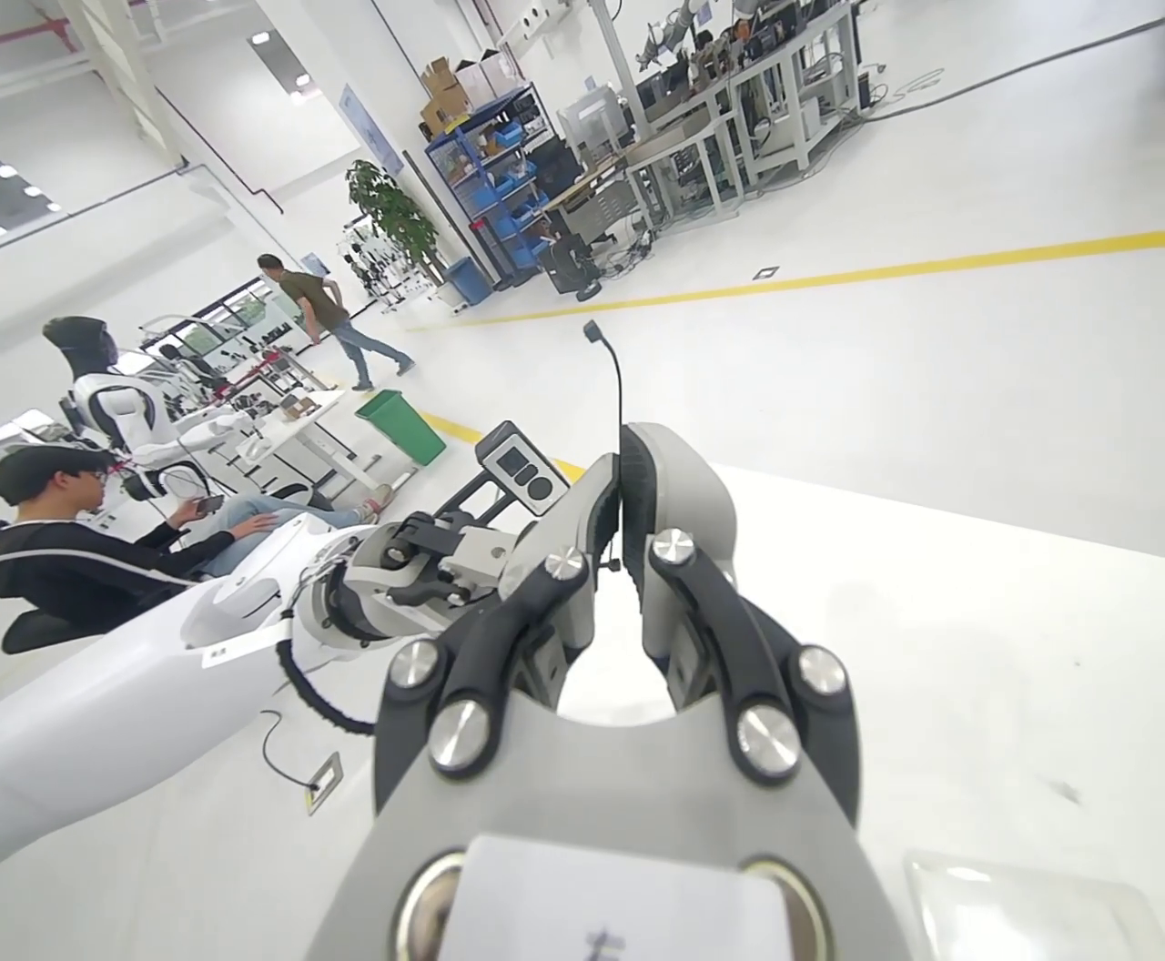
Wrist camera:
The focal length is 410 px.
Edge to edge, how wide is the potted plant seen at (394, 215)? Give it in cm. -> 51.7 cm.
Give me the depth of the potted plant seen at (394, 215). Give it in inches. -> 178.2 in.
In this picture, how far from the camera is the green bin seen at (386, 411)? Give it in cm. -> 234.8 cm.
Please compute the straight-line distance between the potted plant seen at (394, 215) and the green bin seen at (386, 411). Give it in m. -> 3.436 m.
